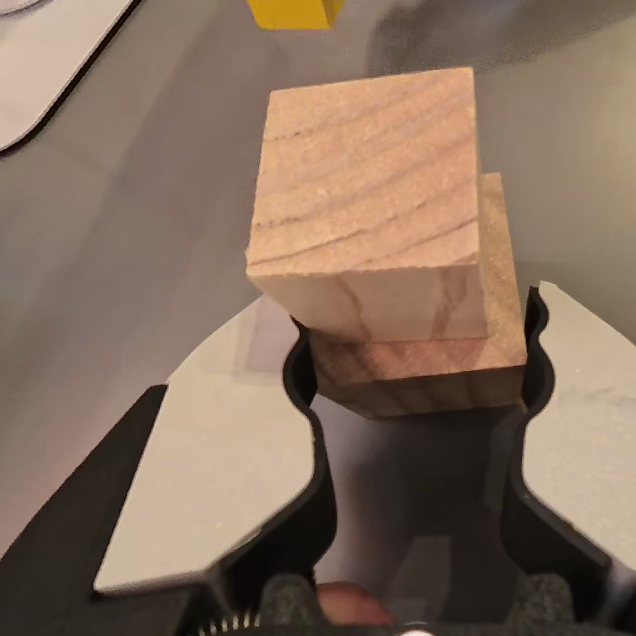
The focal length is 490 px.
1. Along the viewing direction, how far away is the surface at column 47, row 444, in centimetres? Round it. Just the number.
20
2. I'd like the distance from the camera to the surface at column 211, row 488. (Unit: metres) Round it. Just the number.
0.08
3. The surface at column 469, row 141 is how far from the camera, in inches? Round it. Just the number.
3
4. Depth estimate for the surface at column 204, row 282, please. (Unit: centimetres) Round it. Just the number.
20
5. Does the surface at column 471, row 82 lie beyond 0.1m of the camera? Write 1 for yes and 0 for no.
0
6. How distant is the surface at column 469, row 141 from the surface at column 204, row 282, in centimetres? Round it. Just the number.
14
